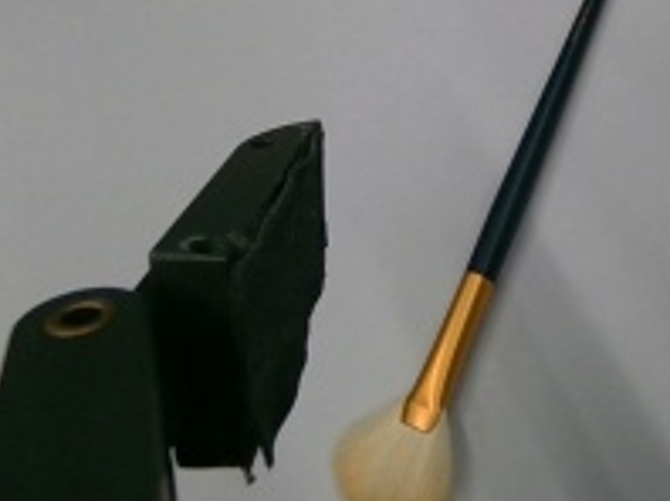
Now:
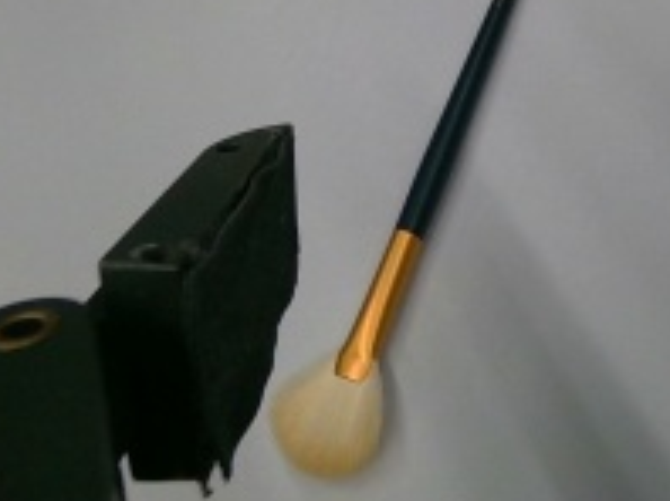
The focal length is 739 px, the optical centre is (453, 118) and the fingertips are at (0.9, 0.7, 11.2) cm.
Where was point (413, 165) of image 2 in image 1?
[486, 203]
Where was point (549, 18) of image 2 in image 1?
[626, 56]
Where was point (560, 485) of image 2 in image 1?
out of view
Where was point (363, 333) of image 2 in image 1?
[431, 380]
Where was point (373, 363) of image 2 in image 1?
[441, 414]
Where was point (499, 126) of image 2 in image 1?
[572, 167]
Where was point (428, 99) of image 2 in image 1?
[499, 135]
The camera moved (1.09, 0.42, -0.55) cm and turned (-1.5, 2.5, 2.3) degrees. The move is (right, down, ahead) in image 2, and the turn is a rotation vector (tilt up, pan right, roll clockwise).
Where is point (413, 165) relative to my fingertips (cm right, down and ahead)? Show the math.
In image 1: (486, 203)
Lens distortion: small
With the camera's turn undone = (486, 203) rotated by (1.5, -2.5, -2.3) degrees = (457, 183)
Disparity in x = 457 - 413 = 44 px
Pixels from centre = 457 - 453 = 4 px
Depth = (focal length * move right - pixels from centre * move ahead) / disparity = (739 * 1.09 - 4 * (-0.55)) / 44 = (805.51 - (-2.2)) / 44 = 807.71 / 44 = 18.4 cm
Right of the camera = (x - centre x) * depth / focal length = (413 - 453) * 18.4 / 739 = -1.0 cm
Down from the camera = (y - centre y) * depth / focal length = (165 - 118) * 18.4 / 739 = 1.2 cm
Offset = (right, down, depth) - fingertips = (-1.0, 1.2, 18.4) - (0.9, 0.7, 11.2) = (-1.9, 0.5, 7.2) cm
If I closed now, would that point be between the fingertips? no
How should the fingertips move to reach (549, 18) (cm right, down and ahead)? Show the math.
In image 1: (626, 56)
Lens distortion: small
With the camera's turn undone = (626, 56) rotated by (1.5, -2.5, -2.3) degrees = (590, 31)
Disparity in x = 590 - 549 = 41 px
Pixels from centre = 590 - 453 = 137 px
Depth = (focal length * move right - pixels from centre * move ahead) / disparity = (739 * 1.09 - 137 * (-0.55)) / 41 = (805.51 - (-75.35)) / 41 = 880.86 / 41 = 21.5 cm
Right of the camera = (x - centre x) * depth / focal length = (549 - 453) * 21.5 / 739 = 2.8 cm
Down from the camera = (y - centre y) * depth / focal length = (18 - 118) * 21.5 / 739 = -2.9 cm
Offset = (right, down, depth) - fingertips = (2.8, -2.9, 21.5) - (0.9, 0.7, 11.2) = (1.9, -3.6, 10.3) cm
If I closed now, would that point be between the fingertips? no
